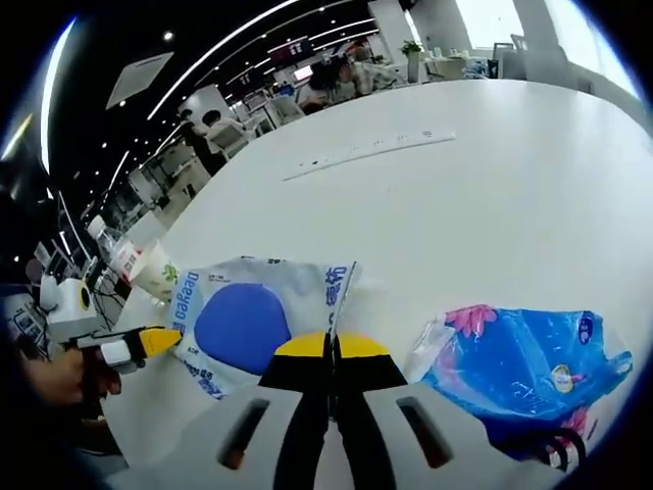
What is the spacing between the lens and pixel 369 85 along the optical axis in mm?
1705

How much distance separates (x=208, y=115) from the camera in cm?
201.6

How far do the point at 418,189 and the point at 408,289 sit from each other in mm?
118

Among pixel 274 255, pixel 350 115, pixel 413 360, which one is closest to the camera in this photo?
pixel 413 360

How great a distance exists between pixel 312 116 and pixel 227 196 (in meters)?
0.521

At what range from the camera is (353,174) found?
0.285 meters

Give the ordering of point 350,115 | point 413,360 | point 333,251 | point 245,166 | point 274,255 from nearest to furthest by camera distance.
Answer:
point 413,360, point 333,251, point 274,255, point 350,115, point 245,166

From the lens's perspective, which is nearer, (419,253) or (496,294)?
(496,294)

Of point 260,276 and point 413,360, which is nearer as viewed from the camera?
point 413,360

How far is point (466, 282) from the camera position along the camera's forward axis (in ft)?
0.406

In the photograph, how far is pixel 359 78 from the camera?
165.9 centimetres

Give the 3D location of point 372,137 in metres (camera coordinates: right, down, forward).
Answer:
(0.077, -0.187, 0.355)

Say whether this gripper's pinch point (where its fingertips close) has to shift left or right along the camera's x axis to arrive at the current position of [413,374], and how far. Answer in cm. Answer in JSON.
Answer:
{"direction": "right", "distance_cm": 3.6}

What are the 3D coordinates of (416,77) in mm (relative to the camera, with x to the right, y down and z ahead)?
(930, -1764, 1692)

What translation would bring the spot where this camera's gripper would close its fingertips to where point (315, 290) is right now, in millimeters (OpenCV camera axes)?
(-21, -23, 10)

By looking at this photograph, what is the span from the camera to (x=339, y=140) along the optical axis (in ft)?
1.330

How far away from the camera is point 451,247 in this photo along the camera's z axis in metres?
0.147

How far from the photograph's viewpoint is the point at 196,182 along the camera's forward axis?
3.896 metres

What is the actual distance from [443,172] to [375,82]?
6.944ft

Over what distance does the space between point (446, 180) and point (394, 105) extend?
416 millimetres

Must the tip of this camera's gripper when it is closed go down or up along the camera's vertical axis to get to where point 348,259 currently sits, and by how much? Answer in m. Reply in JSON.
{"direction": "up", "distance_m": 0.039}

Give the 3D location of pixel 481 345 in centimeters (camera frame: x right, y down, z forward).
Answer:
(7.1, 5.0, 7.5)

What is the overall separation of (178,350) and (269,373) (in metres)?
0.181

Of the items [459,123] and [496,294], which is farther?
[459,123]

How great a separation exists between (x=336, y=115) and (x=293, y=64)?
2.701 m

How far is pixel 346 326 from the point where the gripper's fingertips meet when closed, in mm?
13

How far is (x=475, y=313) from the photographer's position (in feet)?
0.299
